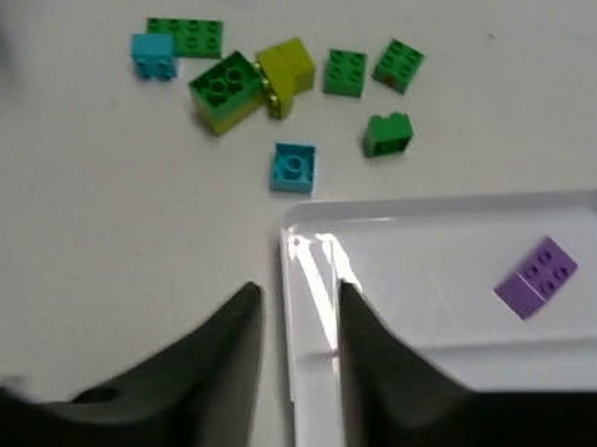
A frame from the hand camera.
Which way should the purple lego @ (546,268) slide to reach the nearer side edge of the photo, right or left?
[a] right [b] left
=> a
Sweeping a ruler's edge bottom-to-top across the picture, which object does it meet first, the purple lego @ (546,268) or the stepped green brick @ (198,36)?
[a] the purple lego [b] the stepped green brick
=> a
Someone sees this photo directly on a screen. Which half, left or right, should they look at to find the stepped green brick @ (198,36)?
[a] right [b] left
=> b
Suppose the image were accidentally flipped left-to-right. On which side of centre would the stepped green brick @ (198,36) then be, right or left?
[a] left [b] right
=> b
